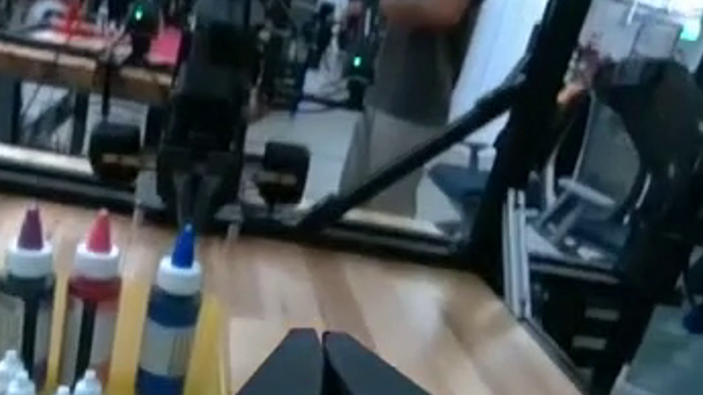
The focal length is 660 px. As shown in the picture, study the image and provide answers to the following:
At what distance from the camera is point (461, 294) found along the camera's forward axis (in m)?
0.713

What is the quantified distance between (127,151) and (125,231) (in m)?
0.111

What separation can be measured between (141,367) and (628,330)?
812 millimetres

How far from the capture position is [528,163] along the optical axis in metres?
0.861

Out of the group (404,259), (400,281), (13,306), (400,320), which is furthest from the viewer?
(404,259)

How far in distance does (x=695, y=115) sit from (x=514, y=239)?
0.347 metres

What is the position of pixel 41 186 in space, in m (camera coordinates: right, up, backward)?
(-0.353, 0.014, -0.717)

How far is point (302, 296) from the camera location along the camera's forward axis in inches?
23.74

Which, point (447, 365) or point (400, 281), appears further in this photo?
point (400, 281)

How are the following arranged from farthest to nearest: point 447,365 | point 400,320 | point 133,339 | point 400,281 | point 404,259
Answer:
point 404,259 > point 400,281 > point 400,320 > point 447,365 > point 133,339

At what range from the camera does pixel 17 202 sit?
687mm

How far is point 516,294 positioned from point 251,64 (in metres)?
0.348

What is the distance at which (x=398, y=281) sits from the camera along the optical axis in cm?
70.0

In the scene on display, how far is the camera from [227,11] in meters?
0.568

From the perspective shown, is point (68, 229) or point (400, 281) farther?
point (400, 281)

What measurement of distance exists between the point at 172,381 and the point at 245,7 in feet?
1.078

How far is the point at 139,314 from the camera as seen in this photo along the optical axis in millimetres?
492

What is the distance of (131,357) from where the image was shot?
437 millimetres

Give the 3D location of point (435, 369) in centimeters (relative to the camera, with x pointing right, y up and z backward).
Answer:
(6.6, -14.0, -53.7)

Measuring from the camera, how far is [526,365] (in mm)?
589

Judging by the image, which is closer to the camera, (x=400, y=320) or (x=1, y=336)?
(x=1, y=336)

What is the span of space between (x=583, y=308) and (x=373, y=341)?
55.8 centimetres

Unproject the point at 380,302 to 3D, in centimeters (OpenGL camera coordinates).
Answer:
(2.6, -10.2, -64.1)
